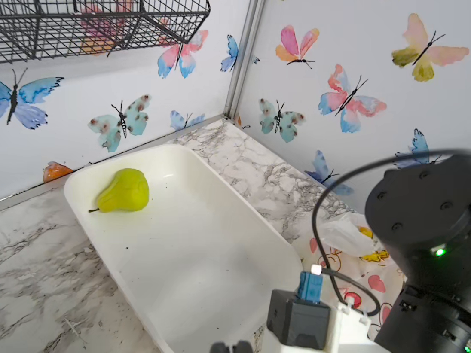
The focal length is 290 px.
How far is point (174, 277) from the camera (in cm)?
46.0
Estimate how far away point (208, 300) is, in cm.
44.9
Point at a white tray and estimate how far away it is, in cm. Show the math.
Pixel: (195, 257)
Opposite edges: (130, 154), (250, 337)
Size in pixels = sqrt((250 - 130)^2 + (337 - 154)^2) = 219 px
Physical size: about 35.5 cm
Distance from the camera = focal length * physical size / size in pixels = 290 * 35.5 / 219 = 47.0 cm
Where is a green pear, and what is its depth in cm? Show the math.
Pixel: (123, 194)
Opposite edges: (119, 170), (119, 209)
Size in pixels = 209 - 170 = 39 px
Physical size: about 6.2 cm
Distance from the camera = focal length * physical size / size in pixels = 290 * 6.2 / 39 = 46.1 cm
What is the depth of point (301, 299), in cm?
18.1
